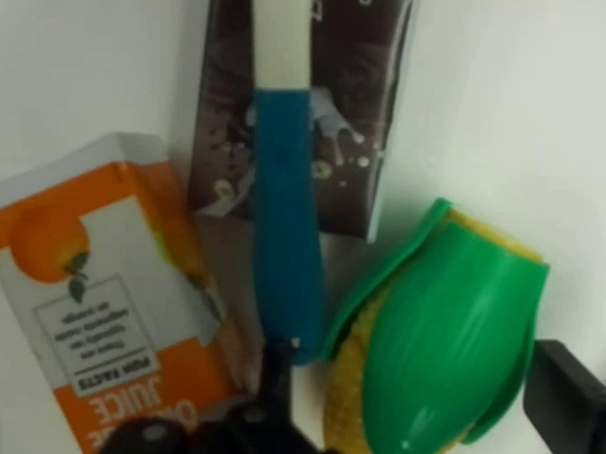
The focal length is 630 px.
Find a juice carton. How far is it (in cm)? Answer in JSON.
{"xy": [82, 225], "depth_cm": 12.6}
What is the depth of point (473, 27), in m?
0.159
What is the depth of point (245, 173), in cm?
14.6
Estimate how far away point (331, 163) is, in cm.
14.5
